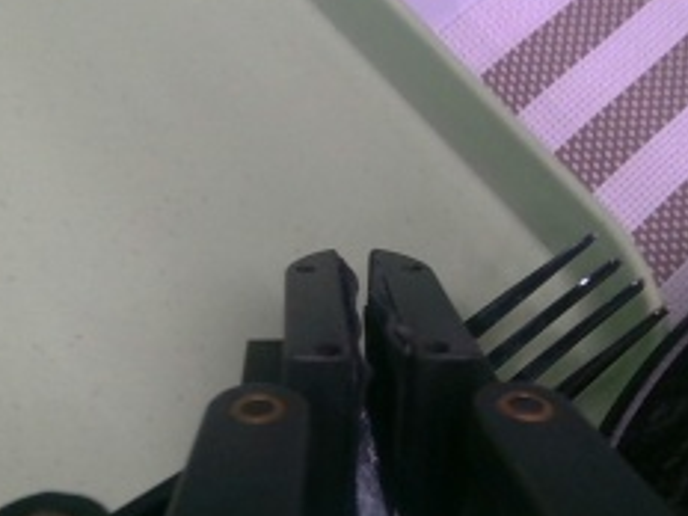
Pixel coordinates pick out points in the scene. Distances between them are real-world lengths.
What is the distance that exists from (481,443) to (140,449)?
0.071 m

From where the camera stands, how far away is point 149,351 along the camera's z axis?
118 mm

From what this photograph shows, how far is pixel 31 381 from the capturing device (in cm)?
11.4

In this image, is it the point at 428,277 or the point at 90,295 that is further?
the point at 90,295

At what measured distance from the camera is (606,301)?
0.414 feet

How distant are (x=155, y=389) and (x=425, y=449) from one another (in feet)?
0.200

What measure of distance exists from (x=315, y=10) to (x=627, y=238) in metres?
0.078

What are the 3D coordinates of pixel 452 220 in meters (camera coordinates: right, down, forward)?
(0.021, -0.007, 0.131)

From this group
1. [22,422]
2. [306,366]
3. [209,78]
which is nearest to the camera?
[306,366]

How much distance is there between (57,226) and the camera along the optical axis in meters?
0.121

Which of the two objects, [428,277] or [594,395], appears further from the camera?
[594,395]

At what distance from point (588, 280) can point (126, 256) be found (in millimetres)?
88

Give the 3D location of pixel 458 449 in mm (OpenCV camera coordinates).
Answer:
(13, 22, 74)

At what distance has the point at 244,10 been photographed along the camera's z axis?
137mm

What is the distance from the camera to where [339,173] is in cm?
13.1

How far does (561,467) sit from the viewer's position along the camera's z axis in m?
0.060

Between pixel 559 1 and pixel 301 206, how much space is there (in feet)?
0.255

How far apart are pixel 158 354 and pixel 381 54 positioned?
75mm

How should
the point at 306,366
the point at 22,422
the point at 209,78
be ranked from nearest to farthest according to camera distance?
the point at 306,366 → the point at 22,422 → the point at 209,78

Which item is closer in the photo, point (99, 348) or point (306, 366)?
point (306, 366)

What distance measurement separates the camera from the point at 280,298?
12.3cm

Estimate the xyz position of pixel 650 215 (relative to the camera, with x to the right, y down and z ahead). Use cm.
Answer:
(6.4, -0.9, 13.9)

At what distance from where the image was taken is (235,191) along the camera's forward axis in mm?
127
